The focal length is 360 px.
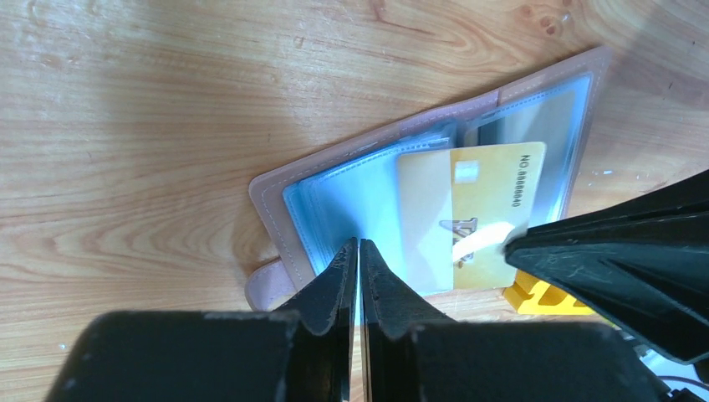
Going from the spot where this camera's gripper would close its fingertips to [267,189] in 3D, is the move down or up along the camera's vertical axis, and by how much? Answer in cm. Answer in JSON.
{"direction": "up", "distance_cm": 2.3}

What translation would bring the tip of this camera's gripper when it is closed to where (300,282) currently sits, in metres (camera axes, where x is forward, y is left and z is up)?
(0.009, 0.025, -0.017)

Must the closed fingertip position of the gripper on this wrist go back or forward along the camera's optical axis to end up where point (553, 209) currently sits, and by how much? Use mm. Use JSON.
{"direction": "forward", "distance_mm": 46}

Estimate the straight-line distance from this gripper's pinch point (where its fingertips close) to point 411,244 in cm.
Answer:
2.7

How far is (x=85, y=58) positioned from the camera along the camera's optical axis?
87 mm

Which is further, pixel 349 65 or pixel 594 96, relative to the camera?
pixel 594 96

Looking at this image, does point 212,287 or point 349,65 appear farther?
point 212,287

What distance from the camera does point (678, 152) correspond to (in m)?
0.238

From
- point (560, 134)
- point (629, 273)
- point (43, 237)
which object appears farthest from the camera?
point (560, 134)

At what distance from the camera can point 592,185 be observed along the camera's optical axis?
219mm

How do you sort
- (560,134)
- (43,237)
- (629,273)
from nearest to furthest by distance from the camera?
1. (43,237)
2. (629,273)
3. (560,134)

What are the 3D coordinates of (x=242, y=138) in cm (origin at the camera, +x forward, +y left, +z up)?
(11.5, 3.8, 2.1)

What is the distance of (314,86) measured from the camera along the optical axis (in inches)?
4.50

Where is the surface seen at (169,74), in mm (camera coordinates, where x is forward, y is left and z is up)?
(96, 52, 35)

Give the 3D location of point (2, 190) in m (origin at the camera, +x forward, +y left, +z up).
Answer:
(0.097, 0.097, 0.004)

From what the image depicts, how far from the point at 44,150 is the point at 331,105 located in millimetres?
81

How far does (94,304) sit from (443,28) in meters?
0.155

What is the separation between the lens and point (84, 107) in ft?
0.304

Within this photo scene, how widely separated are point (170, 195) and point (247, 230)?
30mm

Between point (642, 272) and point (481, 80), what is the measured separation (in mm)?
96

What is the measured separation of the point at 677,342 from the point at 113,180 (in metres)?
0.215

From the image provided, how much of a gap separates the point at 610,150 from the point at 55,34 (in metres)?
0.246

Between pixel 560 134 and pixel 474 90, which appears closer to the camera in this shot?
pixel 474 90

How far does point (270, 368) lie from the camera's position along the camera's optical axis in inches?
1.22

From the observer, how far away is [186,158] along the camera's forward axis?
0.365 ft

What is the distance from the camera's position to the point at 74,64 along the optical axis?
8.7 cm

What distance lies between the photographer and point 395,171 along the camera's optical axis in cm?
13.7
